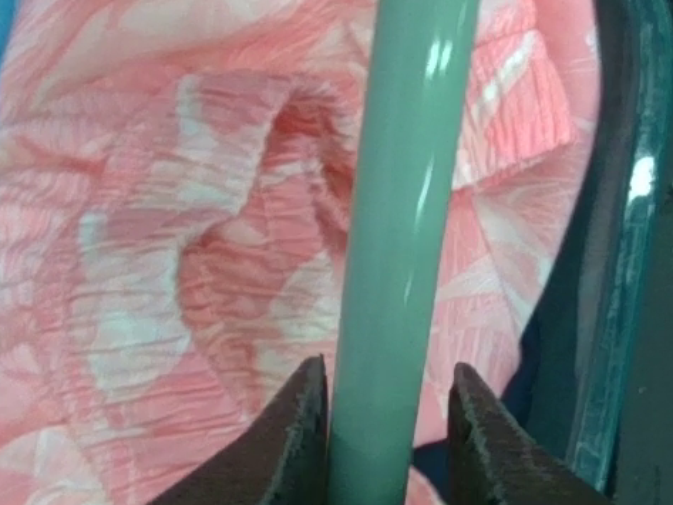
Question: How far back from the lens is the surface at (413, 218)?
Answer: 10.9 centimeters

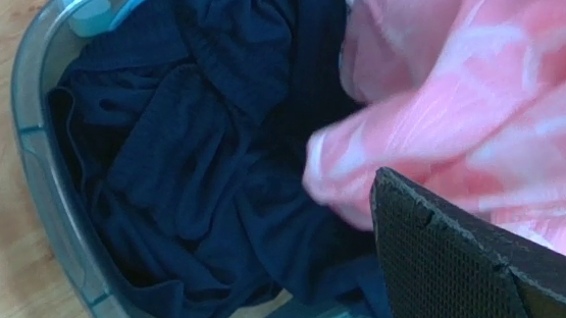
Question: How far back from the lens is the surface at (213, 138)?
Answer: 39.8 centimeters

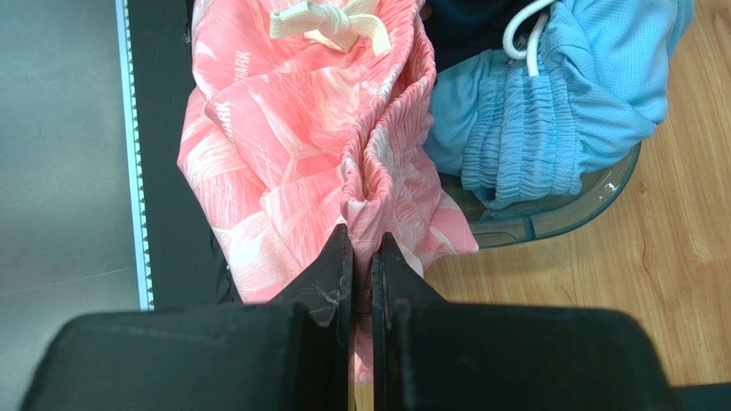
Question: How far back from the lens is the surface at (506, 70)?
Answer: 29.6 centimeters

